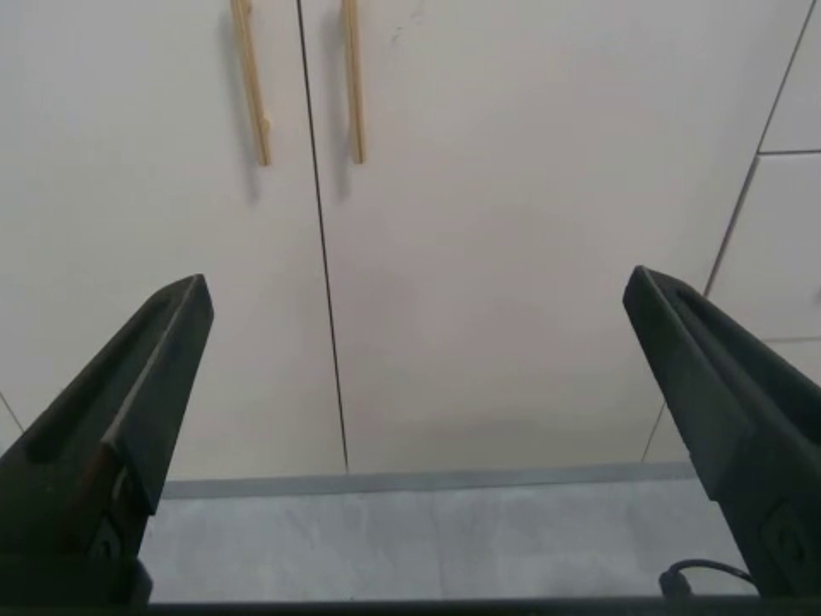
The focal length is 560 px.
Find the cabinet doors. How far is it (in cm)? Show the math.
Location: (330, 223)
Endpoints: (325, 236), (722, 236)
Span in pixels = 722 − 325 = 397 px
True span ≈ 39.9 cm
Depth = focal length × true span / span in pixels = 560 × 39.9 / 397 = 56.3 cm
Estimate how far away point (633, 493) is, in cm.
84.5
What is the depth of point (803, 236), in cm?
55.7
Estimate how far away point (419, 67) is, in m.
0.457
